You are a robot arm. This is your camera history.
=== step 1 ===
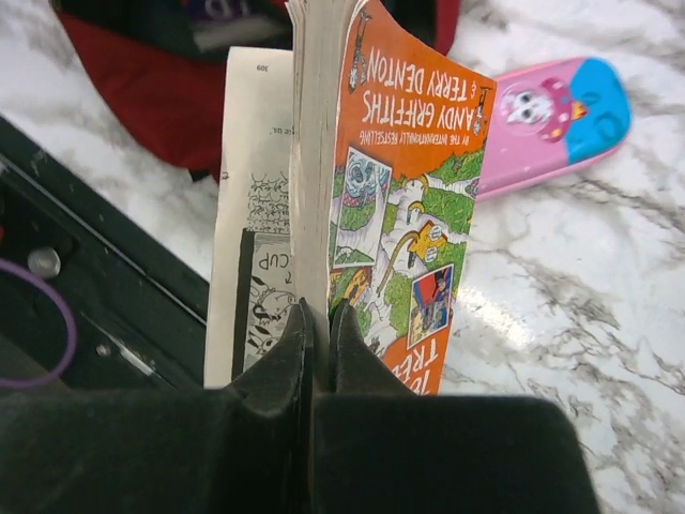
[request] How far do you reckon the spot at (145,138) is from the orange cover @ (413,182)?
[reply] My estimate is 292 millimetres.
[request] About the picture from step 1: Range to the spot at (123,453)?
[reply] Estimated at 31 millimetres.
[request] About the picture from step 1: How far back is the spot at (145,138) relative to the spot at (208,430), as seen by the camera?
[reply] By about 332 millimetres.
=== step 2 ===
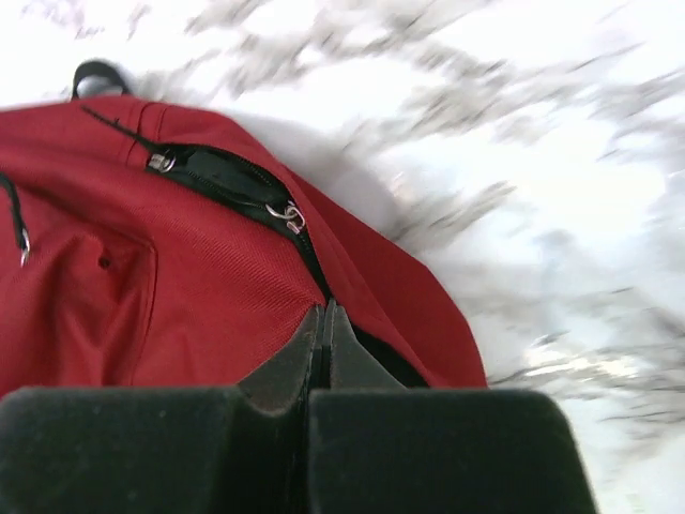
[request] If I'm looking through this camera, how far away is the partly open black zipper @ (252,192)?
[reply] The depth is 216 millimetres.
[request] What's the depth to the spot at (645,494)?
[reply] About 218 millimetres.
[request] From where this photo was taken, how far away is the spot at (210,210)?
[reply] About 220 millimetres from the camera.
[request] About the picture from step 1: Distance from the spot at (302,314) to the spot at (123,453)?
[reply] It's about 100 millimetres.
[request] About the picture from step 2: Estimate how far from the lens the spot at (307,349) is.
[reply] About 101 millimetres.
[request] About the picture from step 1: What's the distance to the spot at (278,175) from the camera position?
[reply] About 189 millimetres.
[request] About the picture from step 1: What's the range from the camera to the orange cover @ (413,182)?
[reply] 173 millimetres, roughly.
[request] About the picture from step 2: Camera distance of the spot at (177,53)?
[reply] 261 millimetres, roughly.
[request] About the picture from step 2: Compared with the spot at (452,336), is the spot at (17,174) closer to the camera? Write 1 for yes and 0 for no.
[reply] 0
